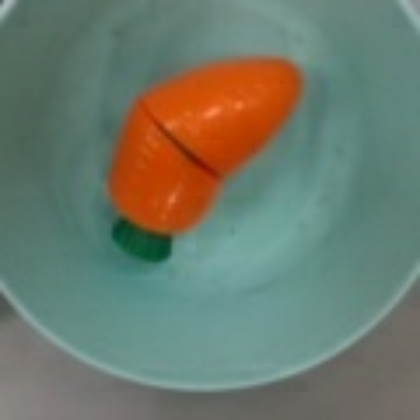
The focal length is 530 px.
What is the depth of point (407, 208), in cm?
15.9
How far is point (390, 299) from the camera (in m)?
0.153
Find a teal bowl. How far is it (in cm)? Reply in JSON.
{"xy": [309, 250], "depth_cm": 18.7}
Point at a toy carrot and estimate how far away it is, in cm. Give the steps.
Position in the image: (180, 145)
Opposite edges: (123, 214), (256, 60)
Span in the image = sqrt((256 - 123)^2 + (214 - 60)^2) = 203 px
Physical span: about 6.0 cm
Distance from the camera = focal length * physical span / span in the image = 530 * 6.0 / 203 = 15.7 cm
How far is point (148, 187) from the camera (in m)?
0.152
